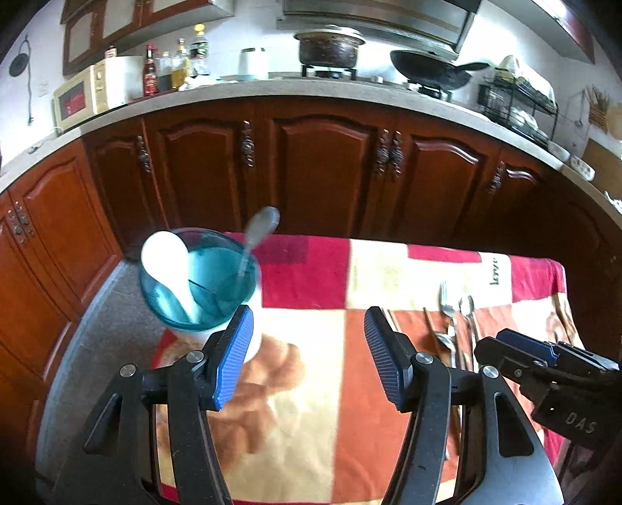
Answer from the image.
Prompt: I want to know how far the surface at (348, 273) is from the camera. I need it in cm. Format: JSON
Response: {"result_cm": 35.6}

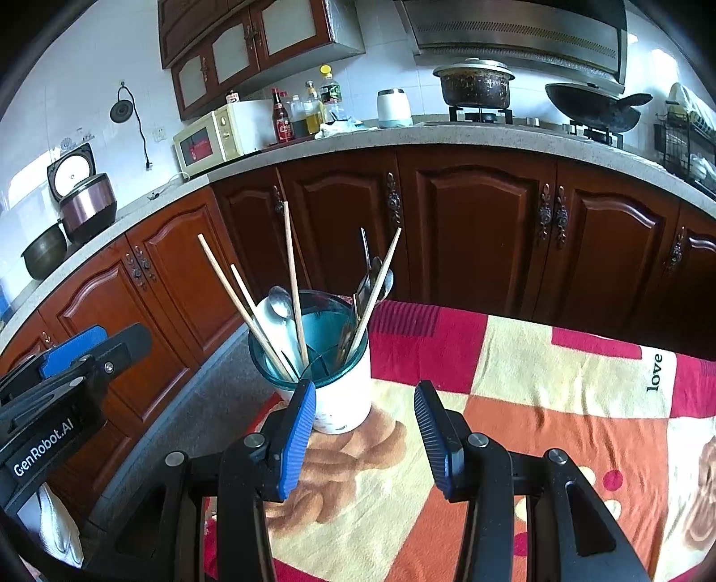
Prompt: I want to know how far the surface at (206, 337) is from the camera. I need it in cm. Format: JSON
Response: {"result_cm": 108.9}

